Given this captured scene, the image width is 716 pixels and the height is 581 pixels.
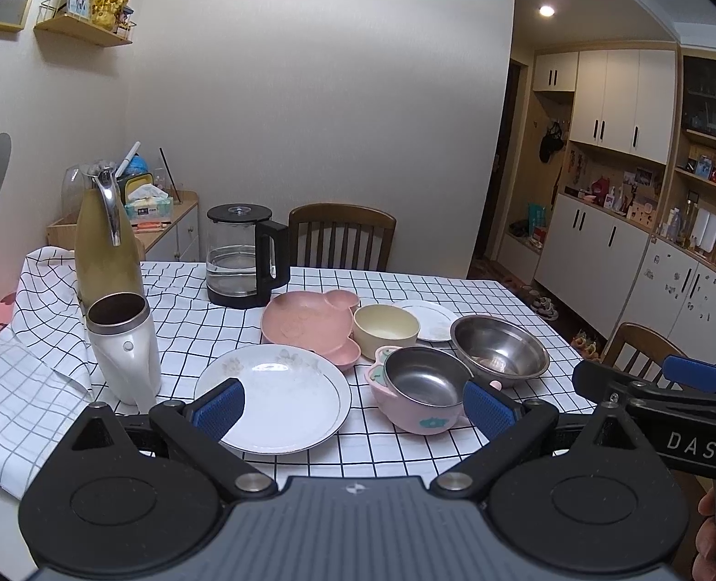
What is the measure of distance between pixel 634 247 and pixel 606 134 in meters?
0.86

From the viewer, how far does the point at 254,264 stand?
0.62 metres

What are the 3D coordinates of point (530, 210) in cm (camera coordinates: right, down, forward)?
(165.1, -77.6, 294.6)

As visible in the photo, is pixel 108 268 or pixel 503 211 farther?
pixel 503 211

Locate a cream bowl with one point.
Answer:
(386, 328)

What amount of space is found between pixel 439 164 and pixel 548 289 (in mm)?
1767

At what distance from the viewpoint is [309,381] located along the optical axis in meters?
0.48

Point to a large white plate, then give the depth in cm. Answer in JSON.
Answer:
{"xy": [278, 397], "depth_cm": 44.7}

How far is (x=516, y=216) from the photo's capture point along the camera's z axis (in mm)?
3127

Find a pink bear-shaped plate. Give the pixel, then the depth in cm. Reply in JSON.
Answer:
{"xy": [308, 324], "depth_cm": 62.1}

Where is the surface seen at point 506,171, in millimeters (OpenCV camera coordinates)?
(1472, -1186, 3039)

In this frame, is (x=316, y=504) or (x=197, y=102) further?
(x=197, y=102)

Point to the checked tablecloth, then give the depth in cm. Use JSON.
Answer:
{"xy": [404, 457], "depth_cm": 38.5}

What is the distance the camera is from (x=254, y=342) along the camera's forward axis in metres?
0.55

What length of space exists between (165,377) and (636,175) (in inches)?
116.91

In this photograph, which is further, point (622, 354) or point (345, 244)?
point (622, 354)

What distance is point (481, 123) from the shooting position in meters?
1.35

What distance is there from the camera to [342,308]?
26.11 inches

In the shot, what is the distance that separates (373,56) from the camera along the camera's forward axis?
1.16 metres

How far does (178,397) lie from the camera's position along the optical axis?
0.41 m

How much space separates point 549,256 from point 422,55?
79.91 inches
